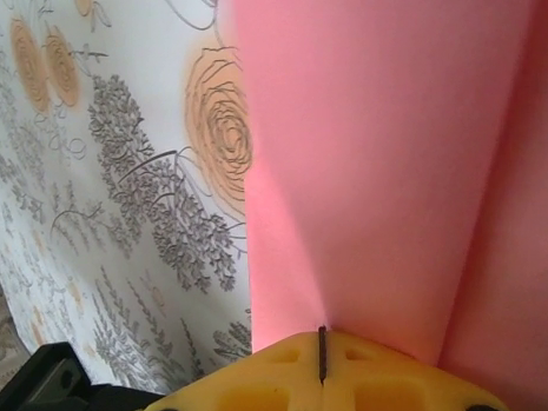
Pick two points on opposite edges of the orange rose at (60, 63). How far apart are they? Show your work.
Physical span ≈ 2.7 cm
Edge pixels: (52, 32), (71, 105)
Span in pixels = √((71 - 52)² + (105 - 32)²) = 75 px
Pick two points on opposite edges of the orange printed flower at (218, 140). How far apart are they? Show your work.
Physical span ≈ 3.6 cm
Edge pixels: (208, 48), (226, 202)
Span in pixels = √((226 - 208)² + (202 - 48)²) = 155 px
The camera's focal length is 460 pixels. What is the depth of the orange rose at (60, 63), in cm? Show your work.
Depth = focal length × physical span / span in pixels = 460 × 2.7 / 75 = 16.6 cm
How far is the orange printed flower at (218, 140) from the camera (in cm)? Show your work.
Depth = focal length × physical span / span in pixels = 460 × 3.6 / 155 = 10.7 cm
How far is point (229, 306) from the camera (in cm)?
12.8
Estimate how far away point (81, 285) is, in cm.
24.4
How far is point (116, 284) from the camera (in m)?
0.20
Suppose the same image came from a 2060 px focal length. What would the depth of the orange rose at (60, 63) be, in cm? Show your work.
Depth = focal length × physical span / span in pixels = 2060 × 2.7 / 75 = 74.2 cm
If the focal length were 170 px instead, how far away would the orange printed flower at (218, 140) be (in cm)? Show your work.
Depth = focal length × physical span / span in pixels = 170 × 3.6 / 155 = 3.9 cm
